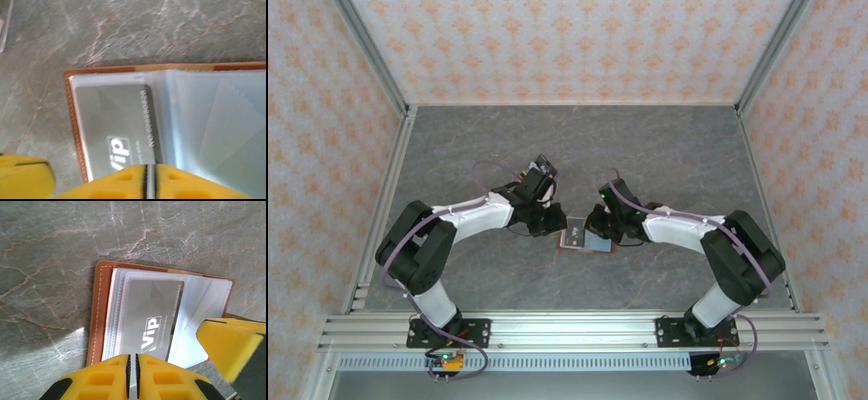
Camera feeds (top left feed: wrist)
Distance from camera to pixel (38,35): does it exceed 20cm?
No
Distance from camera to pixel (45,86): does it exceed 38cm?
No
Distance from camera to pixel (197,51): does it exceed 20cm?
No
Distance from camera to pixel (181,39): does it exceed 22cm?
No
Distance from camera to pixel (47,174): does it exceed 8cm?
Yes
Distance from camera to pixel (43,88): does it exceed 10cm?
Yes
